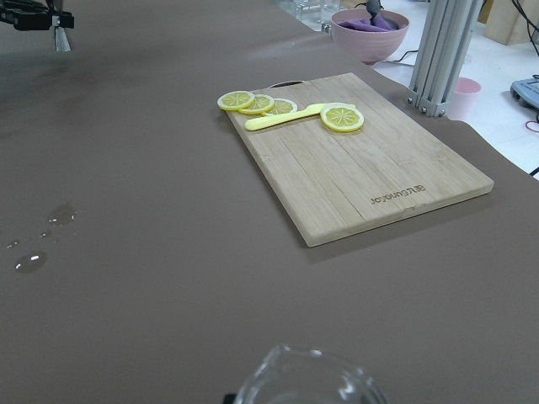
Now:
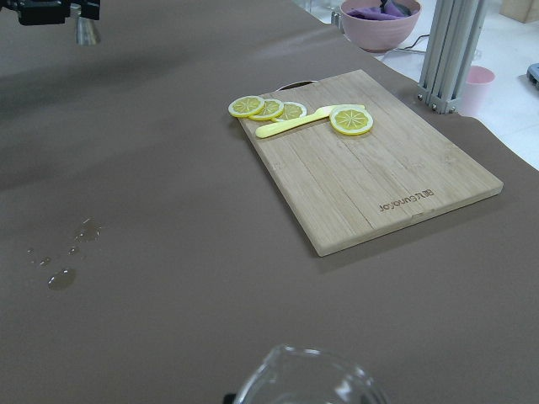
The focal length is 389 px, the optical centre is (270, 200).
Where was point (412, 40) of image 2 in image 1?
[399, 55]
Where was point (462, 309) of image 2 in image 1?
[456, 302]
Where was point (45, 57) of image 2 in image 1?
[28, 47]
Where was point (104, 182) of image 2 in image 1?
[83, 167]
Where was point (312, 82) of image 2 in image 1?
[302, 82]
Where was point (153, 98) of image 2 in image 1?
[140, 90]
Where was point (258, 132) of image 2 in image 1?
[248, 125]
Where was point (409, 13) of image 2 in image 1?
[398, 27]
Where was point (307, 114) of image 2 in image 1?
[298, 110]
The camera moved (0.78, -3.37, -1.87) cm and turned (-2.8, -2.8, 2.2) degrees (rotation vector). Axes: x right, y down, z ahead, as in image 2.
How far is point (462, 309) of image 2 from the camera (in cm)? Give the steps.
Same point in image 1: (456, 302)
Lens distortion: small
With the camera's turn undone = (456, 302) rotated by (2.8, 2.8, -2.2) degrees = (481, 277)
Shift in y = 277 - 309 = -32 px
Pixels from centre = 277 - 200 = 77 px
Depth = (focal length * move down - pixels from centre * move ahead) / shift = (389 * (-3.37) - 77 * (-1.87)) / (-32) = (-1310.93 - (-143.99)) / (-32) = -1166.94 / (-32) = 36.5 cm
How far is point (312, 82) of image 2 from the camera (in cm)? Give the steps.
Same point in image 1: (302, 82)
Lens distortion: small
With the camera's turn undone = (302, 82) rotated by (2.8, 2.8, -2.2) degrees = (317, 59)
Shift in y = 59 - 82 = -23 px
Pixels from centre = 59 - 200 = -141 px
Depth = (focal length * move down - pixels from centre * move ahead) / shift = (389 * (-3.37) - (-141) * (-1.87)) / (-23) = (-1310.93 - 263.67) / (-23) = -1574.6 / (-23) = 68.5 cm
